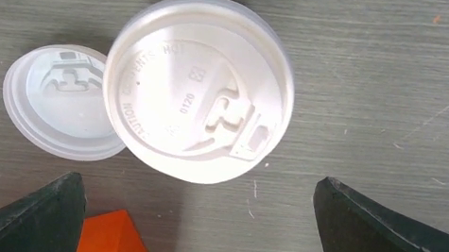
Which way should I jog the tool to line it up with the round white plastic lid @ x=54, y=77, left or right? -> left
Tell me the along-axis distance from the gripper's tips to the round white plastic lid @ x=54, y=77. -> ~12.7 cm
